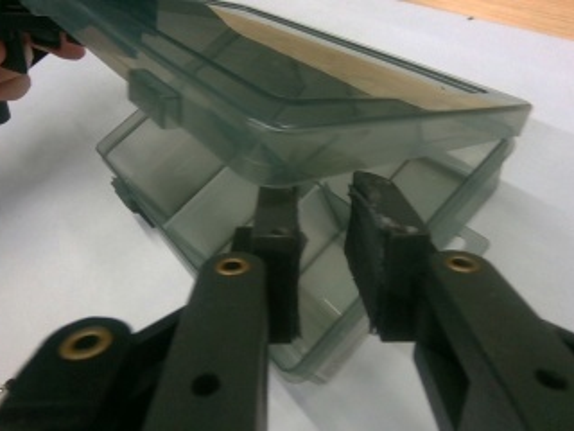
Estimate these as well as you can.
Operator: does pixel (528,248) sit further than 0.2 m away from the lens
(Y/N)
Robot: N
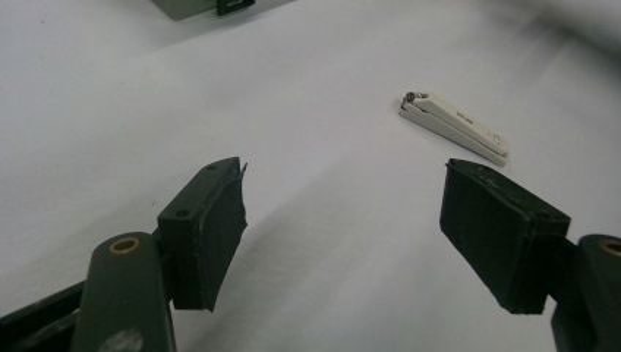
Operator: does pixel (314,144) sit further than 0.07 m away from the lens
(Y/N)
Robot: Y
